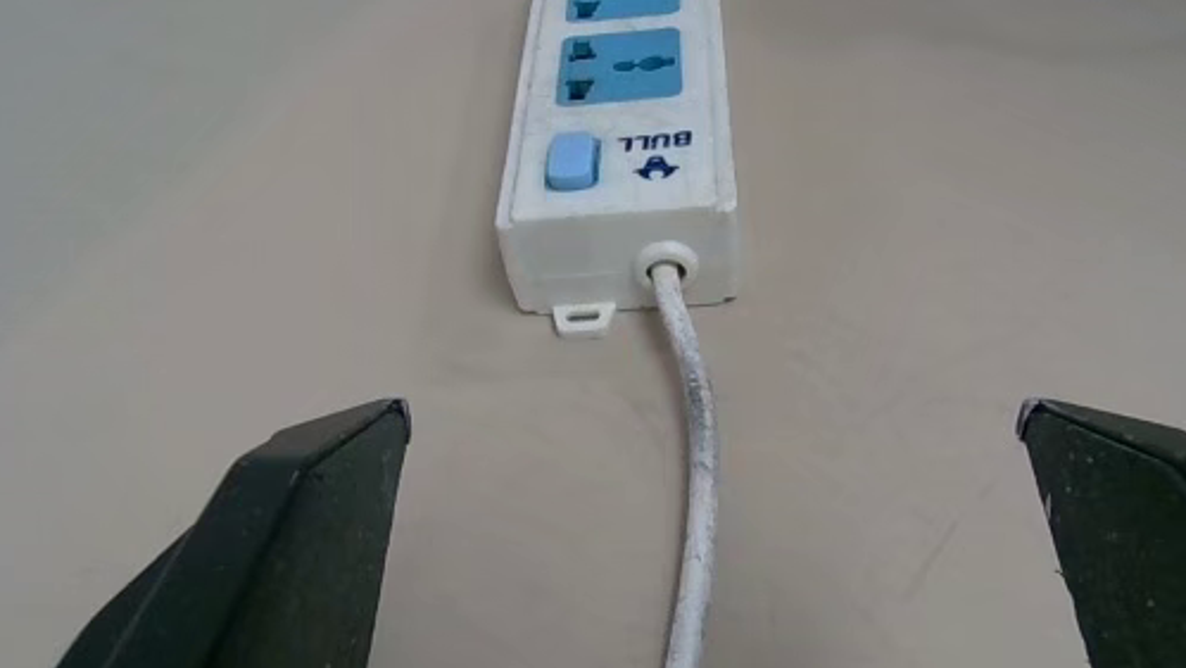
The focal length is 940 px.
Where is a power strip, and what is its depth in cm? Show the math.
Pixel: (619, 188)
Endpoints: (514, 120), (725, 102)
Size in pixels = sqrt((725 - 514)^2 + (120 - 102)^2) = 212 px
Actual size ≈ 5.1 cm
Depth = focal length * actual size / size in pixels = 940 * 5.1 / 212 = 22.6 cm
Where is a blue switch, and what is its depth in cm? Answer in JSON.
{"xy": [571, 169], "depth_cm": 20.9}
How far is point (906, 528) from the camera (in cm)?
18.7
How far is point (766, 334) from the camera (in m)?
0.222
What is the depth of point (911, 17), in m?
0.300
